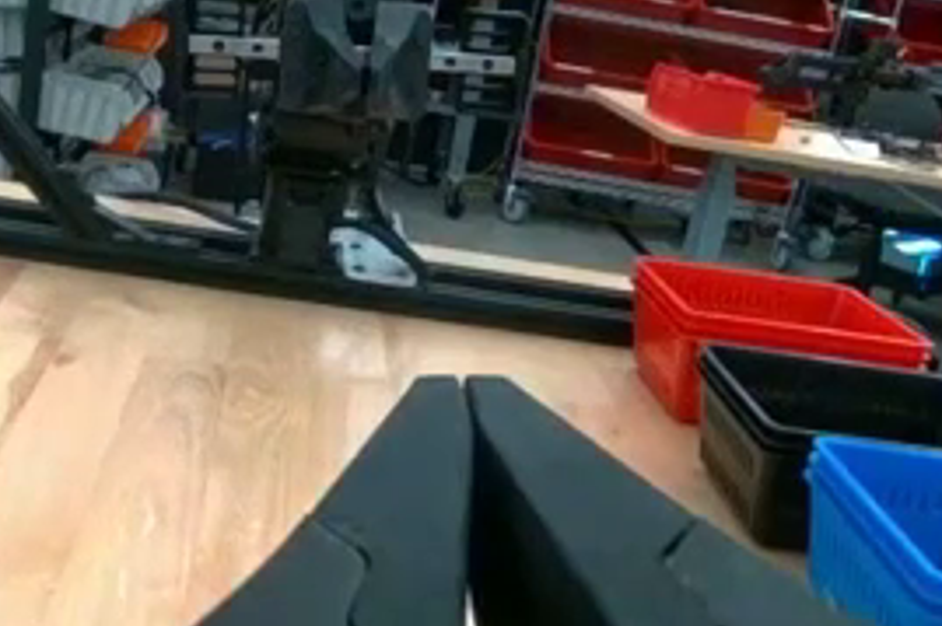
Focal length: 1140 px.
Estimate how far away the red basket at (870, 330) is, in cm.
64.6
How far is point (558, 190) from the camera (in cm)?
456.0
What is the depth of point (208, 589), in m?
0.426
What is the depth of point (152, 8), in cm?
273.5
